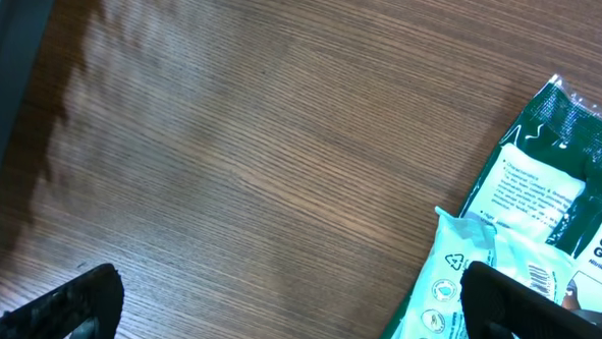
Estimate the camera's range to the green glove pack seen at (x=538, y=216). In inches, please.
~7.9 in.
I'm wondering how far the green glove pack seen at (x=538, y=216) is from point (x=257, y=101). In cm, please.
~18.7 cm.
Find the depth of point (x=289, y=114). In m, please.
~0.213 m.
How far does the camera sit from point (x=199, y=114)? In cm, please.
~21.4 cm.
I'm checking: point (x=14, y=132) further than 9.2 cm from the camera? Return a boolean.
True
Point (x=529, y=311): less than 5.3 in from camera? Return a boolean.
True
